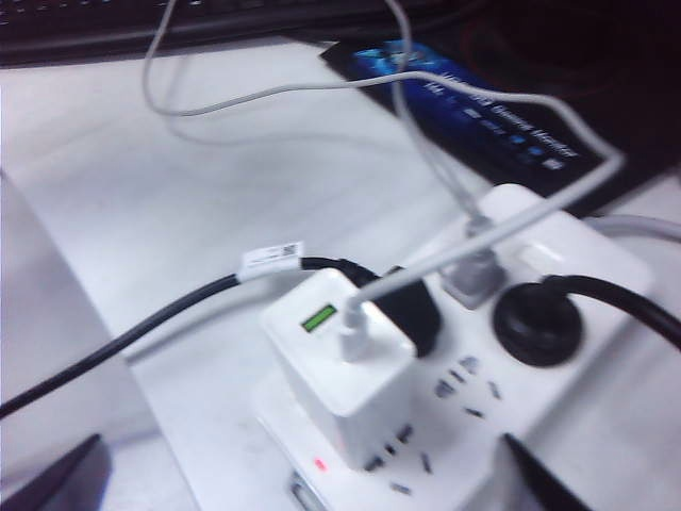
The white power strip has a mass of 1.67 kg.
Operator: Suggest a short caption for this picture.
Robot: Power strip crowded with plugs and cables
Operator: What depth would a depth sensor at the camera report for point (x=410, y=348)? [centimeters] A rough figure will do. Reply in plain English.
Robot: The distance from the camera to point (x=410, y=348) is 15 centimetres.
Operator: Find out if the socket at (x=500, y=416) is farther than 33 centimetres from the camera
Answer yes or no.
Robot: No.
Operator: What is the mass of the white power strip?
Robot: The white power strip has a mass of 1.67 kg.
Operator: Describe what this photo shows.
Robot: A white power strip lies on a white surface with several plugs and a white adapter in it. Black and pale cables run across the scene, and a dark printed sheet or box with blue areas lies behind the strip. Dark gripper tips show at the bottom edge.
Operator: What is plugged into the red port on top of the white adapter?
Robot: The port is green, not red; a white cable is plugged in beside it.
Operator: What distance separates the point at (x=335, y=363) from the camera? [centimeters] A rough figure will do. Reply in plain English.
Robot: The point at (x=335, y=363) has a depth from the camera of 14 centimetres.
